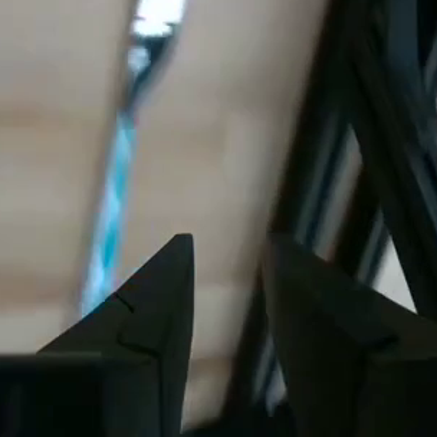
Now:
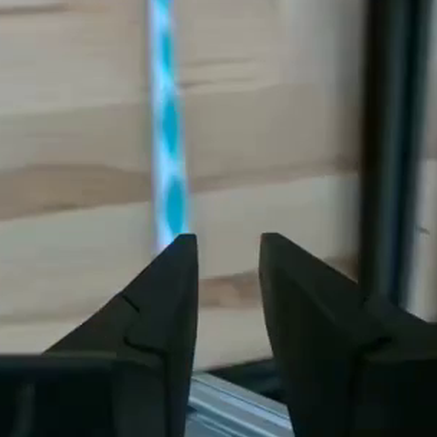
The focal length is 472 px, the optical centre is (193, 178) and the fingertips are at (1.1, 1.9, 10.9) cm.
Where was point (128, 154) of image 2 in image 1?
[60, 263]
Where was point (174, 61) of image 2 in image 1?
[127, 185]
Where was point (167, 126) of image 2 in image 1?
[103, 240]
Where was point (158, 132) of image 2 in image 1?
[93, 245]
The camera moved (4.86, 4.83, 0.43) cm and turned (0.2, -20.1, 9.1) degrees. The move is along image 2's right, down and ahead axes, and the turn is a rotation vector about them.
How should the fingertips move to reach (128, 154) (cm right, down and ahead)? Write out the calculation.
In image 1: (60, 263)
Lens distortion: small
Without the rotation = (60, 263) rotated by (-0.2, 20.1, -9.1) degrees = (243, 269)
Parallax in x = 243 - 128 = 115 px
Pixels from centre = 243 - 193 = 50 px
Depth = (focal length * move right - pixels from centre * move ahead) / parallax = (472 * 4.86 - 50 * 0.43) / 115 = (2293.92 - 21.5) / 115 = 2272.42 / 115 = 19.8 cm
Right of the camera = (x - centre x) * depth / focal length = (128 - 193) * 19.8 / 472 = -2.7 cm
Down from the camera = (y - centre y) * depth / focal length = (154 - 178) * 19.8 / 472 = -1.0 cm
From the fingertips = (right, down, depth) - fingertips = (-2.7, -1.0, 19.8) - (1.1, 1.9, 10.9) = (-3.8, -2.9, 8.9) cm
Between the fingers? no
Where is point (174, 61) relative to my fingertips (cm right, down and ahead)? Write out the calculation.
In image 1: (127, 185)
Lens distortion: small
Without the rotation = (127, 185) rotated by (-0.2, 20.1, -9.1) degrees = (296, 184)
Parallax in y = 184 - 61 = 123 px
Pixels from centre = 184 - 178 = 6 px
Depth = (focal length * move down - pixels from centre * move ahead) / parallax = (472 * 4.83 - 6 * 0.43) / 123 = (2279.76 - 2.58) / 123 = 2277.18 / 123 = 18.5 cm
Right of the camera = (x - centre x) * depth / focal length = (174 - 193) * 18.5 / 472 = -0.7 cm
Down from the camera = (y - centre y) * depth / focal length = (61 - 178) * 18.5 / 472 = -4.6 cm
From the fingertips = (right, down, depth) - fingertips = (-0.7, -4.6, 18.5) - (1.1, 1.9, 10.9) = (-1.8, -6.5, 7.6) cm
Between the fingers? no
